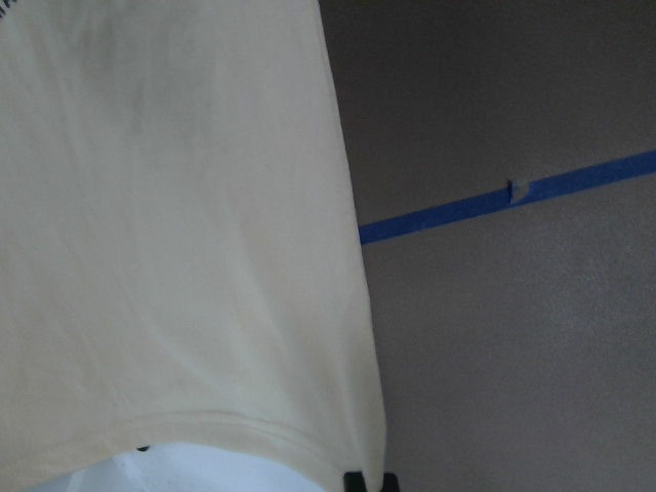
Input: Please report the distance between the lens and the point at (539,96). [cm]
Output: 21.0 centimeters
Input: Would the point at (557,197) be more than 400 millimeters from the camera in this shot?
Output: no
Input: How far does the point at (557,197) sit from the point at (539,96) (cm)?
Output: 4.7 centimeters
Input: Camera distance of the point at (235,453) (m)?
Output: 0.253 meters
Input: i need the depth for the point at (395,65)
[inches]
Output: 8.3 inches
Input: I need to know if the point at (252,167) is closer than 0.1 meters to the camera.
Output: no
